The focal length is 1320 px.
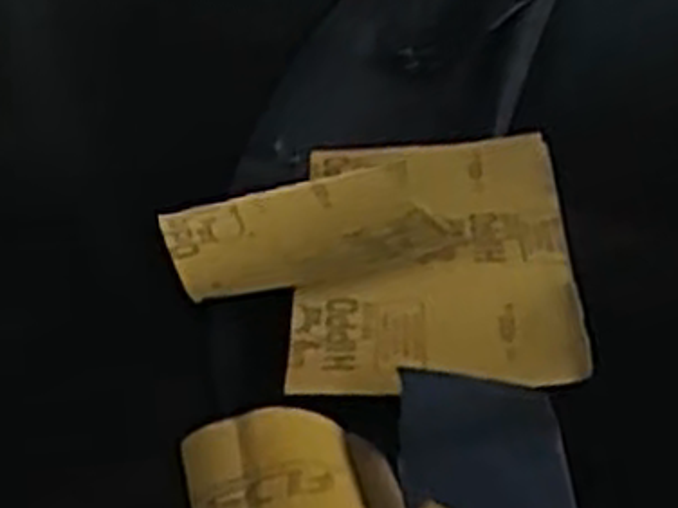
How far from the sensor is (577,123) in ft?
3.50

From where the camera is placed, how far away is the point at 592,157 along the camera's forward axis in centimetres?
108.4

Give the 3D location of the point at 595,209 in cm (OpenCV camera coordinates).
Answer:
(20.9, -3.7, 110.8)

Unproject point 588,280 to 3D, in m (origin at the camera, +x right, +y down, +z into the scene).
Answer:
(0.213, 0.022, 1.161)

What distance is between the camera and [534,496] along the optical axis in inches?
22.66

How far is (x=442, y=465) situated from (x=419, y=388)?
47 mm

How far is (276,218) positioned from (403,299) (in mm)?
118

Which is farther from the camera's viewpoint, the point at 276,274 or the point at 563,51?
the point at 563,51

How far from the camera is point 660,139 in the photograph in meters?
1.16

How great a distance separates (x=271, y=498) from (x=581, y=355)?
0.17 metres

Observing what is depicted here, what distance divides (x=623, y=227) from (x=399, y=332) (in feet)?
1.64

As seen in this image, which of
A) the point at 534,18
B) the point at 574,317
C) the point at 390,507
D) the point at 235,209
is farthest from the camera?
the point at 534,18

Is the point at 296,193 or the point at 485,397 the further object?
the point at 296,193

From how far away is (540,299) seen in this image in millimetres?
684

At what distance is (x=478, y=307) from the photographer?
2.251 ft

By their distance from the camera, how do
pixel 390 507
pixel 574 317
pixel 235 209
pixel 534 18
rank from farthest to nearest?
pixel 534 18
pixel 235 209
pixel 574 317
pixel 390 507

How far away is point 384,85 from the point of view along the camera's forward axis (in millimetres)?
1086

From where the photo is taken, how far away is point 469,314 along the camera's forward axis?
0.68 m

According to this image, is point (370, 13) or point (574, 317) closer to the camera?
point (574, 317)

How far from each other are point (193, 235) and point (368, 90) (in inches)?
14.61

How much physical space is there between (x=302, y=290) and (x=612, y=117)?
0.51 metres

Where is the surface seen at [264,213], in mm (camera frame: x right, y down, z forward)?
(-44, -24, 781)

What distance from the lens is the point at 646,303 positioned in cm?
117.1
